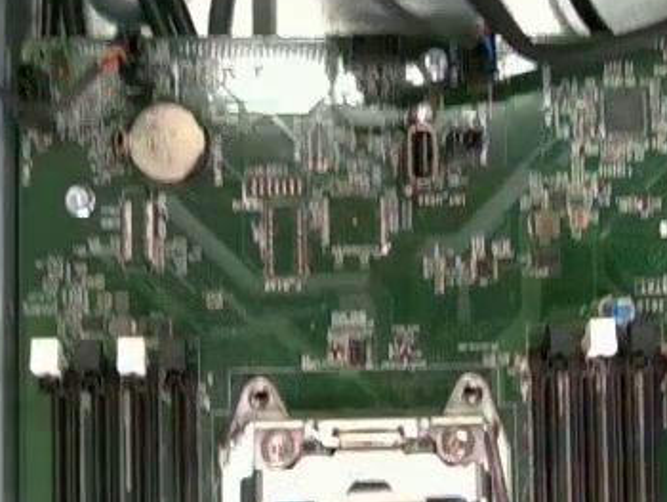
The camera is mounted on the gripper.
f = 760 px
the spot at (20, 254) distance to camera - 20.0 cm
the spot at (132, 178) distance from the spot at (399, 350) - 8.5 cm
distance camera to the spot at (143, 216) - 20.2 cm
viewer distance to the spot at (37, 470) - 19.4 cm
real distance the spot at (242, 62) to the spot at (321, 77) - 2.1 cm
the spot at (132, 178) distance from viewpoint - 20.3 cm
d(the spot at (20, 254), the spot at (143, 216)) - 3.4 cm
